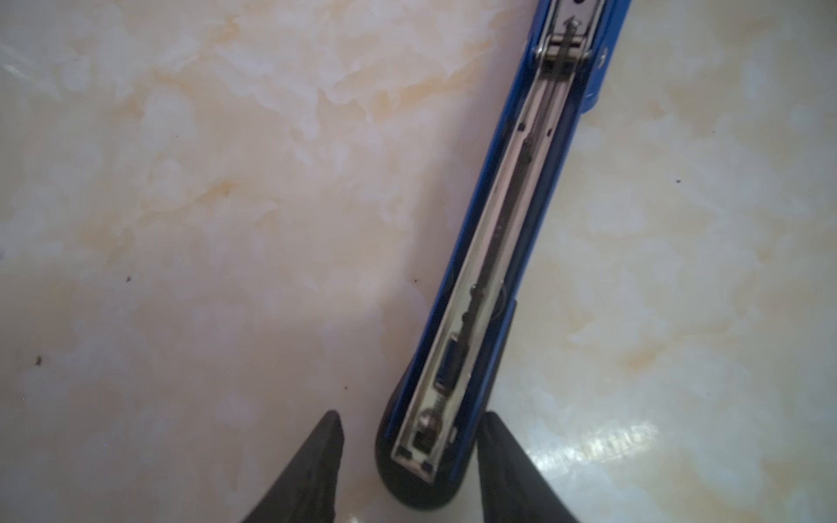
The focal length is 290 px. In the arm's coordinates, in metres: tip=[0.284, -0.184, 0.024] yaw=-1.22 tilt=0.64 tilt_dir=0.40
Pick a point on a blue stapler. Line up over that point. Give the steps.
Blue stapler: at (440, 396)
Spot straight below the gripper: (405, 430)
Gap right in the picture ≈ 0.011 m
Gap up in the picture ≈ 0.010 m
Picture right, in the arm's axes = (cos(yaw), sin(yaw)) = (cos(-1.22), sin(-1.22)) = (0.344, -0.939)
Picture up, in the arm's axes = (-sin(yaw), cos(yaw)) = (0.939, 0.344)
Move = gap right × picture right + gap up × picture up = 0.011 × (0.344, -0.939) + 0.010 × (0.939, 0.344) = (0.013, -0.007) m
New position = tip + move = (0.284, -0.184) + (0.013, -0.007) = (0.297, -0.191) m
Distance to move = √(0.013² + (-0.007)²) = 0.015 m
Lined up before moving (within 0.02 m)? 0.015 < 0.02, so yes
